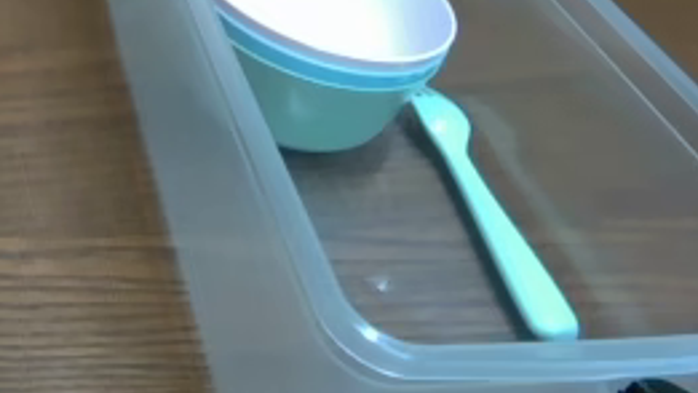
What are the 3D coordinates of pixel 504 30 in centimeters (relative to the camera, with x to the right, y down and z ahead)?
(6.9, -7.7, 41.1)

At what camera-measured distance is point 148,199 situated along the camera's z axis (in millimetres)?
335

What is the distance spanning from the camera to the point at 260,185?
220 mm

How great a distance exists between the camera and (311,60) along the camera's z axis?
13.00 inches

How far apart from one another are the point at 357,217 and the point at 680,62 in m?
0.324

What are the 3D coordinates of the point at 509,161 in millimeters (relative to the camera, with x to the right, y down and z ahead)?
(70, -17, 410)

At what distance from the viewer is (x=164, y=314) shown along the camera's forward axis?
30.1 cm

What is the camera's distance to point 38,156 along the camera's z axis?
33.0 cm

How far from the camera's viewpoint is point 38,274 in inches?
11.48

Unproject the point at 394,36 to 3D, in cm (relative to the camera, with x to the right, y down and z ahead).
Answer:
(1.8, -6.7, 36.5)

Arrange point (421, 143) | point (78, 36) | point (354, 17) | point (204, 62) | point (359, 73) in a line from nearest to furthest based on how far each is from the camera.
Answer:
point (204, 62) → point (359, 73) → point (354, 17) → point (78, 36) → point (421, 143)

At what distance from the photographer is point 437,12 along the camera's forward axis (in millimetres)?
383

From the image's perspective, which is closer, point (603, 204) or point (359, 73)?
point (359, 73)

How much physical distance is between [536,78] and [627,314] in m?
0.105

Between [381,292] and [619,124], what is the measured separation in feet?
0.370

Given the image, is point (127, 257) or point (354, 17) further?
point (354, 17)

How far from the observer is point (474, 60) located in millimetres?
430

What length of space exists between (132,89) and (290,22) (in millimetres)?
82

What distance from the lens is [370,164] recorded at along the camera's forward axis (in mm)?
403

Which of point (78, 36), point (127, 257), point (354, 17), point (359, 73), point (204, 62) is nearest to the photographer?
point (204, 62)

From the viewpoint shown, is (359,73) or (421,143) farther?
(421,143)

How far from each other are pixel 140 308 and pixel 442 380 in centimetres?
13.8

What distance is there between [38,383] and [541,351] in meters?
0.150
